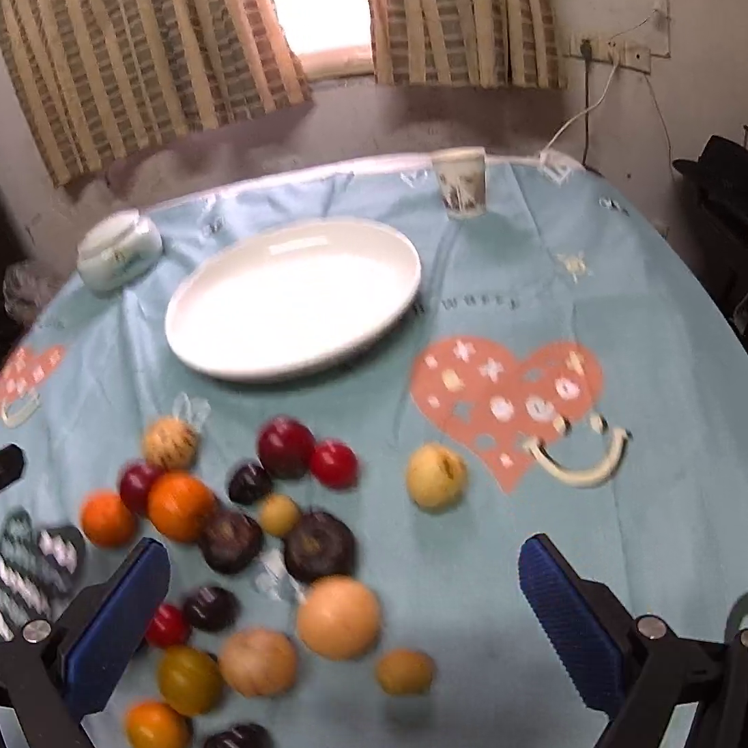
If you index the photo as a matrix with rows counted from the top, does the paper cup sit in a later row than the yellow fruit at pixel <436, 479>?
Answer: No.
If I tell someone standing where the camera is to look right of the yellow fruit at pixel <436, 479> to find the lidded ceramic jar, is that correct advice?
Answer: No.
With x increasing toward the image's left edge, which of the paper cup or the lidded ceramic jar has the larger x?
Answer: The lidded ceramic jar.
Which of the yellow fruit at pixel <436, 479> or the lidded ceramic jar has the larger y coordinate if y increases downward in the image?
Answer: The yellow fruit.
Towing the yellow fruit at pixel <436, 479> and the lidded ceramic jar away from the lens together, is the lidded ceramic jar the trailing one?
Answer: No.
